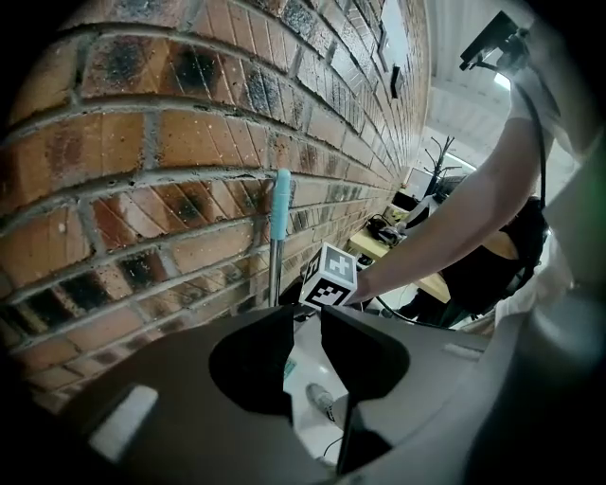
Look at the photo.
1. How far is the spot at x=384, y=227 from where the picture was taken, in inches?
31.2 in
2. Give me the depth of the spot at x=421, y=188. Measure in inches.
95.7 in
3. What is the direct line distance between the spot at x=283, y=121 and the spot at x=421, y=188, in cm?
351.2 cm
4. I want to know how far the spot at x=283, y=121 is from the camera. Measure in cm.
14.5 cm
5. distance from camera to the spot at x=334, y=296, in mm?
201 mm
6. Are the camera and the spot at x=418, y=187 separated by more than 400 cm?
no
